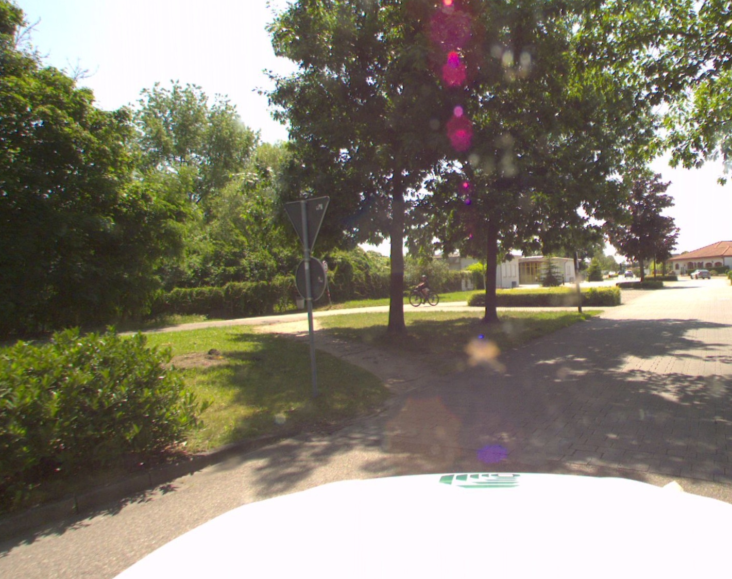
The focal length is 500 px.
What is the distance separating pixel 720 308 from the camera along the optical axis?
1644 centimetres

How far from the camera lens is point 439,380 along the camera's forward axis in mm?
8003

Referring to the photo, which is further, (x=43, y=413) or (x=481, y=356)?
(x=481, y=356)

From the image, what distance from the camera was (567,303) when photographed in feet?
71.8

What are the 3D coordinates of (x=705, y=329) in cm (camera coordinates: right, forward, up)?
(846, 1103, -100)

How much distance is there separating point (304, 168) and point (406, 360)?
4710mm

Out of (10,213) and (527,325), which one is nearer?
(527,325)

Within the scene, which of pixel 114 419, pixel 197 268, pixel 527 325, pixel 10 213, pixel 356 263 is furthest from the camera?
pixel 356 263

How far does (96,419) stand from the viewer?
14.6 ft

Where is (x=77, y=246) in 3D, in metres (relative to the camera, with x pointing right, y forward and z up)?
(-8.12, 16.77, 1.26)

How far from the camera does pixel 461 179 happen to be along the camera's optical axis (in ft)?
42.4

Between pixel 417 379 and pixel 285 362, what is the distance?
3109 mm

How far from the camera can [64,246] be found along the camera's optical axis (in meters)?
18.0

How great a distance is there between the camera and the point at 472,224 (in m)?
14.3

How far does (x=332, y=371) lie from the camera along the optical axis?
9.10 meters

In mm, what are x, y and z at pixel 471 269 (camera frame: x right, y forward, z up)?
(9777, 44669, 1742)

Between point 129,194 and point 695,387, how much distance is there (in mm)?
17563

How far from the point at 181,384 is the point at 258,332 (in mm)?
11463

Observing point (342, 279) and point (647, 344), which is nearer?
point (647, 344)

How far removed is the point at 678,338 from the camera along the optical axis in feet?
32.6

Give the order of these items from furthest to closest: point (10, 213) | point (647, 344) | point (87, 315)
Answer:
point (87, 315)
point (10, 213)
point (647, 344)

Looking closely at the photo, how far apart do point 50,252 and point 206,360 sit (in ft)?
35.6

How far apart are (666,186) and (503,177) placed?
36102mm
